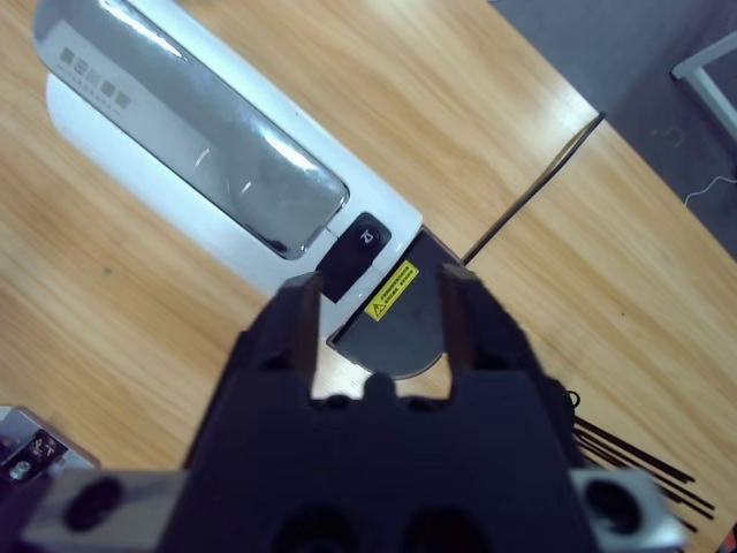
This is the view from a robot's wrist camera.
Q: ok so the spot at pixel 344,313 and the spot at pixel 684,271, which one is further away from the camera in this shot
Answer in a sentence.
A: Comparing how far the spot at pixel 344,313 and the spot at pixel 684,271 are from the camera, the farther is the spot at pixel 684,271.
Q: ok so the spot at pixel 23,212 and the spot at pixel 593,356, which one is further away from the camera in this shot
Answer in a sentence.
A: Comparing how far the spot at pixel 23,212 and the spot at pixel 593,356 are from the camera, the farther is the spot at pixel 593,356.
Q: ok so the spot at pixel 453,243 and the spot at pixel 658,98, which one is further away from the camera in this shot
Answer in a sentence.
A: Comparing how far the spot at pixel 453,243 and the spot at pixel 658,98 are from the camera, the farther is the spot at pixel 658,98.
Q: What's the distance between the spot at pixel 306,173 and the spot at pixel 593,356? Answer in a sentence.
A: The vector from the spot at pixel 306,173 to the spot at pixel 593,356 has a length of 0.438 m.
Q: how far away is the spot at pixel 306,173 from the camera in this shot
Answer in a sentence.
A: The estimated depth of the spot at pixel 306,173 from the camera is 0.171 m.
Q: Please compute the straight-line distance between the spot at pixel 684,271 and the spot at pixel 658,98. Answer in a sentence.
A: Taking depth into account, the spot at pixel 684,271 and the spot at pixel 658,98 are 1.270 m apart.
